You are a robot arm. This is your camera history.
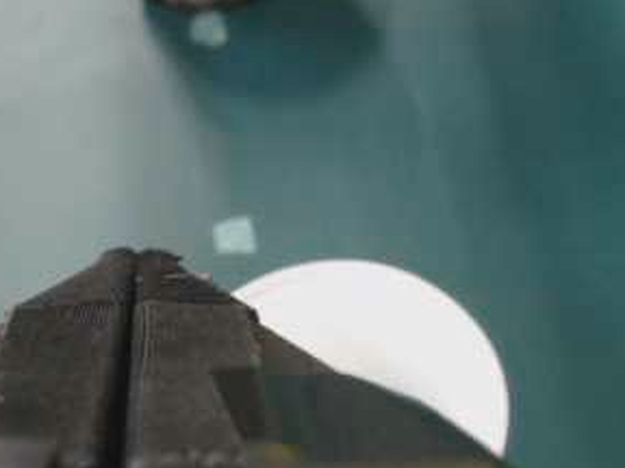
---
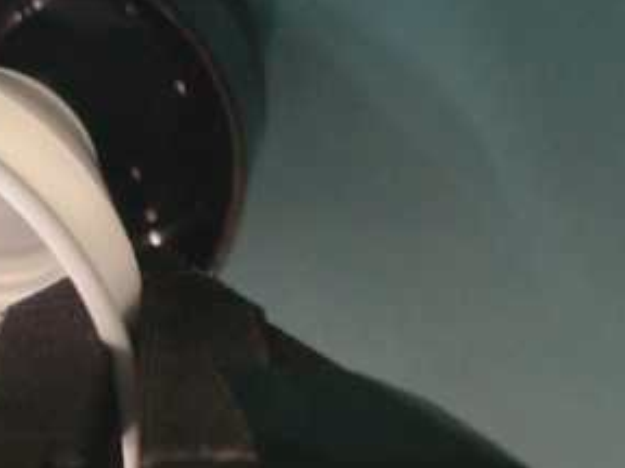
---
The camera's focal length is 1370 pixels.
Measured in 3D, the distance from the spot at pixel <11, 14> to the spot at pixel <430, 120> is 86 millimeters.
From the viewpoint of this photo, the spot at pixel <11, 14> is 246 millimeters away.
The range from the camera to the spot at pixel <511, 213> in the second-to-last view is 424 millimeters.
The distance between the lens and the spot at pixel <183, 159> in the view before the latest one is 449 millimeters.
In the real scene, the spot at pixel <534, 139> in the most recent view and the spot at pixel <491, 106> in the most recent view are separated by 11 millimeters, point to point.
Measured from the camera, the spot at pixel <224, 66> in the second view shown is 214 millimeters away.
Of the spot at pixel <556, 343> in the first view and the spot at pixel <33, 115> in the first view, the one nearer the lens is the spot at pixel <556, 343> in the first view.
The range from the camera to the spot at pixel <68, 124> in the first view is 464 millimeters.
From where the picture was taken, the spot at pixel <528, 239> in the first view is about 418 millimeters away.
